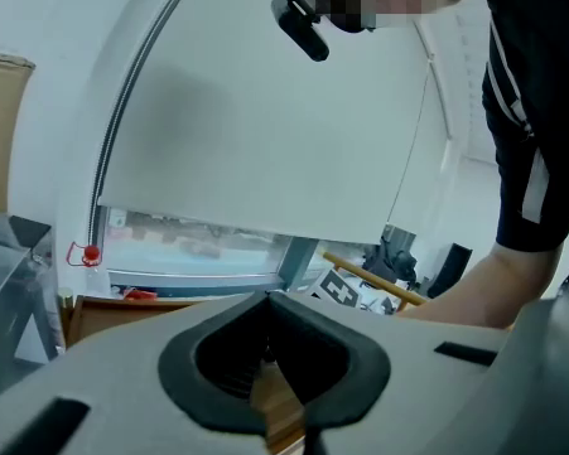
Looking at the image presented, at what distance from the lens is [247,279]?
942 mm

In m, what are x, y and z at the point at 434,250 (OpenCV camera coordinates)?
(2.681, 0.470, 3.018)

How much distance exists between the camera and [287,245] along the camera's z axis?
3.560 ft

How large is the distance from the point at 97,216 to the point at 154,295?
35.6cm

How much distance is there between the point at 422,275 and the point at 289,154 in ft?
12.221

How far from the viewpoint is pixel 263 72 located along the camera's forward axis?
0.462m

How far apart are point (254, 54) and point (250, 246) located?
903 millimetres

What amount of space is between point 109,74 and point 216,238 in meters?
0.812

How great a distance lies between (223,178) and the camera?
53.0 centimetres

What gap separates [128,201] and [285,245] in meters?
0.826

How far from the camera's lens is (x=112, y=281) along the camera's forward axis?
0.510 m

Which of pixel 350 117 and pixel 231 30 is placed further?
pixel 350 117

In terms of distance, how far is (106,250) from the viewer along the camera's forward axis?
1.829ft

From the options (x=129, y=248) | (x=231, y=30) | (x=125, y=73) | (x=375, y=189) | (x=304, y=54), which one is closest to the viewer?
(x=125, y=73)

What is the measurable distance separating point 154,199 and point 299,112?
55.3 centimetres

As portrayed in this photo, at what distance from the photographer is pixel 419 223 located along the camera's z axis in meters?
2.418

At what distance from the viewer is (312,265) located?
1344 mm

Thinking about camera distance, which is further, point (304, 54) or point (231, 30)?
point (304, 54)

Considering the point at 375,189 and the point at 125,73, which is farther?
the point at 375,189

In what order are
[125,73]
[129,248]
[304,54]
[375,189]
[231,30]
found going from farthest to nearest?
1. [375,189]
2. [129,248]
3. [304,54]
4. [231,30]
5. [125,73]

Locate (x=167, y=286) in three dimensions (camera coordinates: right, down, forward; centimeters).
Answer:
(-43.8, 23.8, 64.0)

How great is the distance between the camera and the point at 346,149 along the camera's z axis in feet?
2.725

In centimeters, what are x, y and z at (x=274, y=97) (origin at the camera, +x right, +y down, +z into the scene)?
(-2.5, -41.3, 52.1)
